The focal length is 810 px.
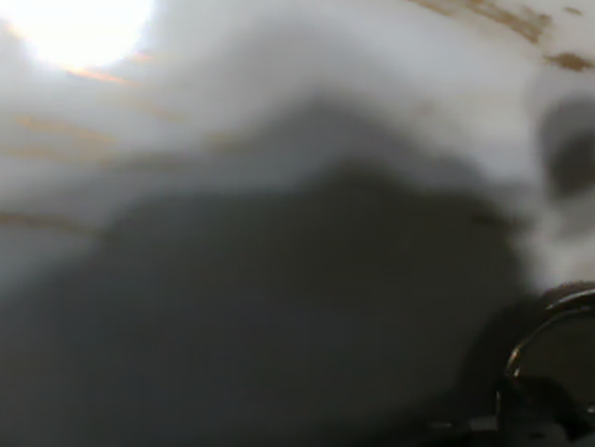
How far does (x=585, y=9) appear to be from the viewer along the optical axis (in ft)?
0.662

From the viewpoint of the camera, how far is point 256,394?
202mm

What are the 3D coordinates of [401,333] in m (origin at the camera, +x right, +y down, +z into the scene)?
(0.027, 0.028, 0.207)

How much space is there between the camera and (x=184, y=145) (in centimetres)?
18.9

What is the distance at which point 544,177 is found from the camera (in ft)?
0.681

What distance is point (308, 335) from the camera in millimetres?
202

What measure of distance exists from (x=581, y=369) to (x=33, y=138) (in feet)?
0.474

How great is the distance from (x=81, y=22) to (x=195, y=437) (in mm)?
100

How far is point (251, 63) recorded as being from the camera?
18.9 cm

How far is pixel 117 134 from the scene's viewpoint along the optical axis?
0.186 metres

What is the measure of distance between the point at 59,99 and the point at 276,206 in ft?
0.174

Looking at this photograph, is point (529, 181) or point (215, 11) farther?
point (529, 181)

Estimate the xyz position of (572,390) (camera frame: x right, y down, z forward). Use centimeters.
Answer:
(7.2, 4.4, 20.5)

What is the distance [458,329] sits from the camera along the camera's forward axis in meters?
0.210

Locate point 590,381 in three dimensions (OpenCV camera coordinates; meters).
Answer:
(0.077, 0.042, 0.206)

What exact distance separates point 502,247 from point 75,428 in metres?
0.113

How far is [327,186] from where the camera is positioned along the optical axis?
197mm

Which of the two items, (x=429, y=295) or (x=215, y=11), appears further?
(x=429, y=295)

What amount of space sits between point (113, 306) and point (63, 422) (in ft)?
0.095

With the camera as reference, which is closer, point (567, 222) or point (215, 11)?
point (215, 11)

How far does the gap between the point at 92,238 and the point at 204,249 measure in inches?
0.98
